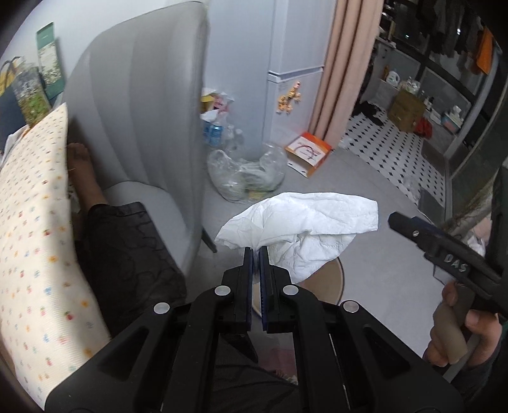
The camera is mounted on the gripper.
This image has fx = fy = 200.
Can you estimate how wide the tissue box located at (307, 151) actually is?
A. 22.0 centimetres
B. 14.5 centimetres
A
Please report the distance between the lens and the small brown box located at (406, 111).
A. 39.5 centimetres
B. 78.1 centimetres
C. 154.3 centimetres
C
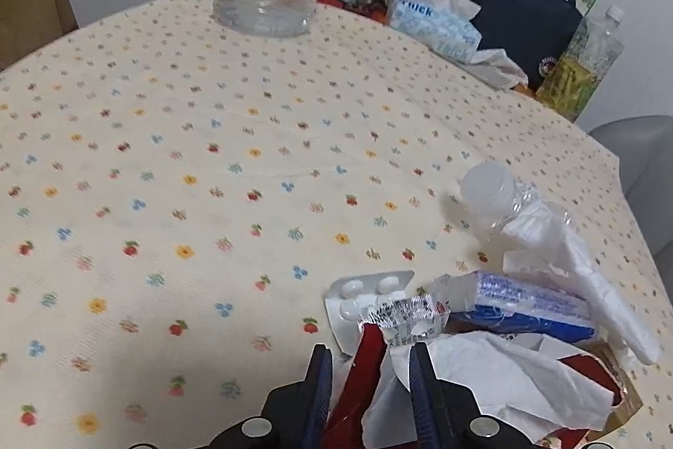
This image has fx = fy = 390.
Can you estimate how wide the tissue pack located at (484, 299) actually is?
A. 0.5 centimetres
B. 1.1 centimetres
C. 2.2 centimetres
C
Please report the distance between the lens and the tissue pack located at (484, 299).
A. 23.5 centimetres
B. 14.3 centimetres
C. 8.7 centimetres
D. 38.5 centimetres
B
